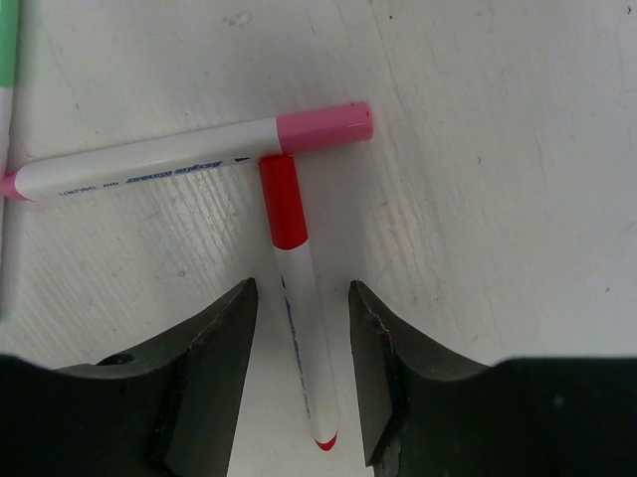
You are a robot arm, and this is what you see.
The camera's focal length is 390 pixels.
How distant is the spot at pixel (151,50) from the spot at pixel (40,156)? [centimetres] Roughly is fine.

Somewhere around 5 cm.

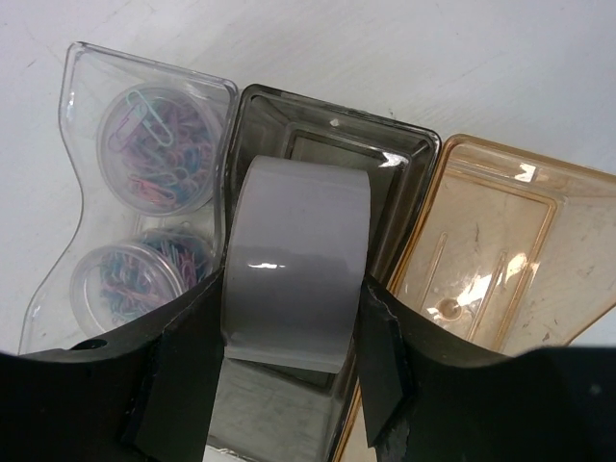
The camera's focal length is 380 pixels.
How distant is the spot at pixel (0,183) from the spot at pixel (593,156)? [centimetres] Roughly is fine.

Somewhere around 35 cm.

